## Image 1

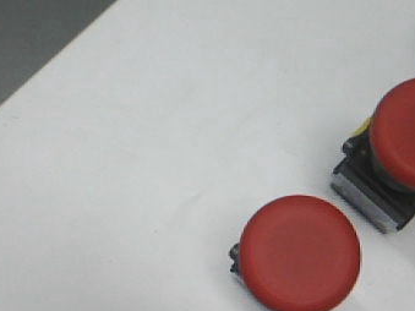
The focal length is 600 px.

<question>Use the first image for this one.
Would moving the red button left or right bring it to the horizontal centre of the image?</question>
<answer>left</answer>
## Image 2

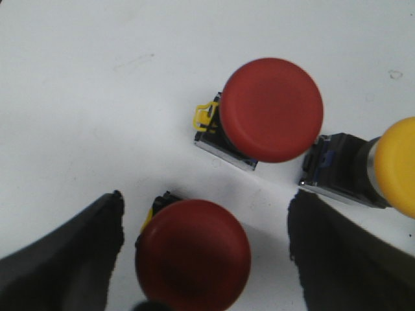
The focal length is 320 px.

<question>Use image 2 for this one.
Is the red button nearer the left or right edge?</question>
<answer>right</answer>
